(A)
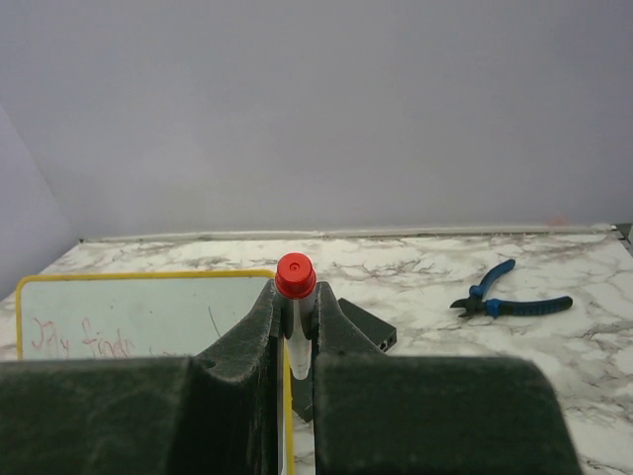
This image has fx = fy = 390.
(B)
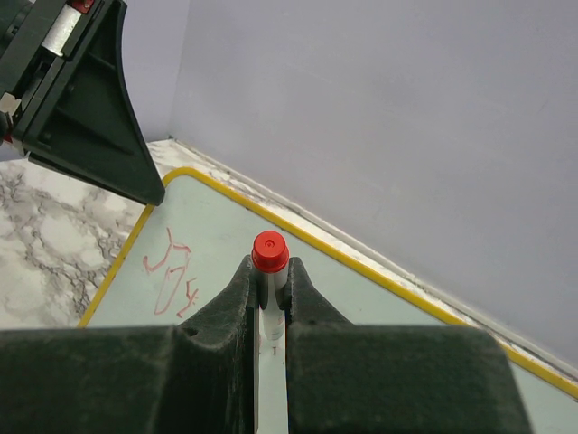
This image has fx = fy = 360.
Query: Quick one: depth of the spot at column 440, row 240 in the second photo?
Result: 60.4 centimetres
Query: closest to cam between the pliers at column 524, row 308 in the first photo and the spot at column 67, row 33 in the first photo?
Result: The pliers at column 524, row 308 in the first photo
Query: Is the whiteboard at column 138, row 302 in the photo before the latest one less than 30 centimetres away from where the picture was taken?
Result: Nope
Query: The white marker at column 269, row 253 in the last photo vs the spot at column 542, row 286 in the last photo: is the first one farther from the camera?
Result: Nope
